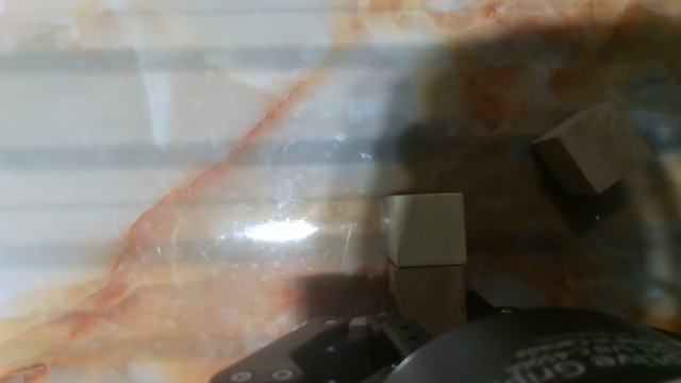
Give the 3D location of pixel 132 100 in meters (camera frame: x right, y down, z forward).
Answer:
(-0.101, -0.044, 0.227)

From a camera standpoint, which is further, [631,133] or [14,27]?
[14,27]

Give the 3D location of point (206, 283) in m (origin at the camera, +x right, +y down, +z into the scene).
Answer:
(-0.066, 0.042, 0.227)

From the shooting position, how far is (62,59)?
0.740ft

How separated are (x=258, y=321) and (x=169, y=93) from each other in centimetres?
11.6

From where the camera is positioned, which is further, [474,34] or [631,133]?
[474,34]

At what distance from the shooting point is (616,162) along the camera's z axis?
0.665 feet

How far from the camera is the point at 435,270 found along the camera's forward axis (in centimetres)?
19.9

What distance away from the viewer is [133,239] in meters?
0.23

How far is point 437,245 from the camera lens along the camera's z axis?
7.86 inches

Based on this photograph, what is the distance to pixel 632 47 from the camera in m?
0.23

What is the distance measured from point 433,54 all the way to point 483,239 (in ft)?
0.30

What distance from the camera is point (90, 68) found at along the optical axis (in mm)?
226

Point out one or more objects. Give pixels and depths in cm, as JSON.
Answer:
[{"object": "tilted block", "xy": [588, 149], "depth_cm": 20.3}, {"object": "pale block", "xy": [426, 229], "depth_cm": 20.0}]

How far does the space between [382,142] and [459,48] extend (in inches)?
2.29

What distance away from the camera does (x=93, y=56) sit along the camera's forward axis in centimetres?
22.6

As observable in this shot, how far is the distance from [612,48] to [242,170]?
18.8cm
